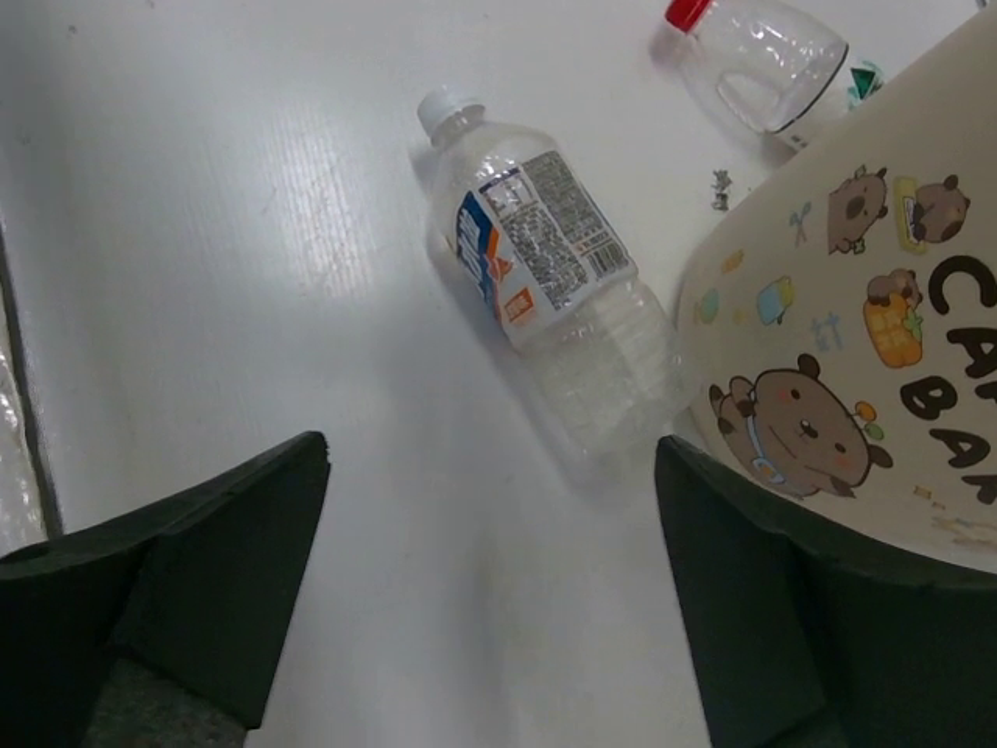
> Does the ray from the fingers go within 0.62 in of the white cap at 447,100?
no
